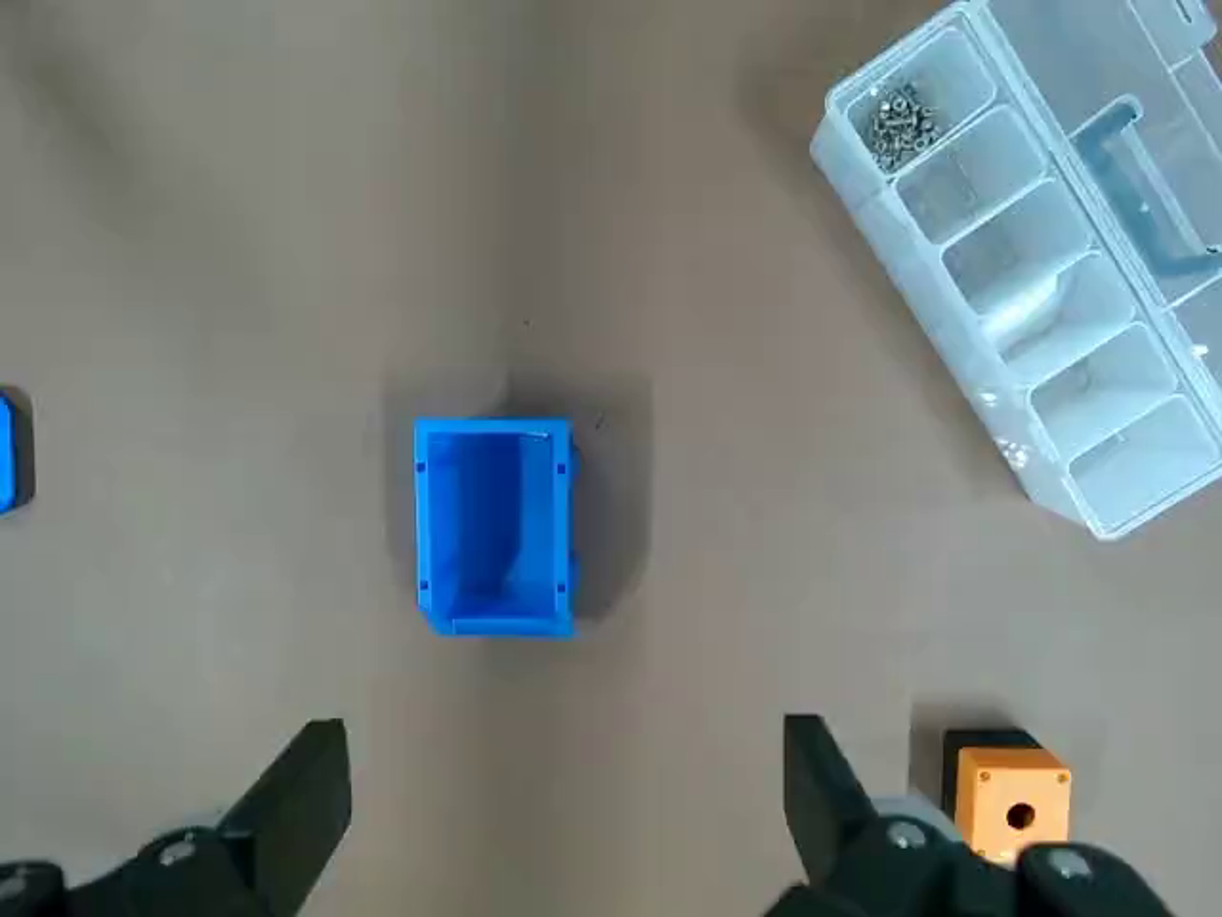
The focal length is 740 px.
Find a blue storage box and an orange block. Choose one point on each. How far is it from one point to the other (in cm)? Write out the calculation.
Blue storage box: at (493, 478), depth ≈ 61.2 cm
Orange block: at (1012, 793), depth ≈ 55.7 cm
Offset in the image plane ≈ 46.8 cm
Depth offset = 61.2 - 55.7 = 5.5 cm
Total distance = √(offset in the image plane² + depth offset²) = √(46.8² + 5.5²) = 47.1 cm
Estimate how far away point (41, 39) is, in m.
0.592
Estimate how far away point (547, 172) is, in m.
0.582
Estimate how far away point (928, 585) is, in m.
0.604
